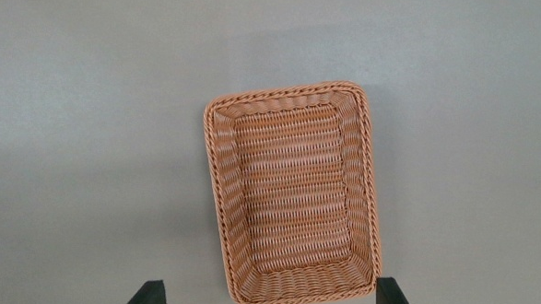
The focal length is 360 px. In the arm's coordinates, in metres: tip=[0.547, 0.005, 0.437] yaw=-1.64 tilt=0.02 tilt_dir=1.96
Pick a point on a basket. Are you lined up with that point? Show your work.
Basket: pixel (289, 154)
Spot straight below the gripper: (290, 159)
Gap right in the picture: about -0.002 m
Gap up in the picture: about 0.009 m
Picture right, in the arm's axes = (cos(yaw), sin(yaw)) = (cos(-1.64), sin(-1.64)) = (-0.069, -0.998)
Picture up, in the arm's axes = (-sin(yaw), cos(yaw)) = (0.998, -0.069)
Move = gap right * picture right + gap up * picture up = -0.002 * (-0.069, -0.998) + 0.009 * (0.998, -0.069) = (0.009, 0.001) m
Goal = tip + move = (0.547, 0.005) + (0.009, 0.001) = (0.556, 0.006) m
Length of the move = sqrt(0.009^2 + 0.001^2) = 0.009 m
Lined up (within 0.02 m)? 0.009 < 0.02, so yes
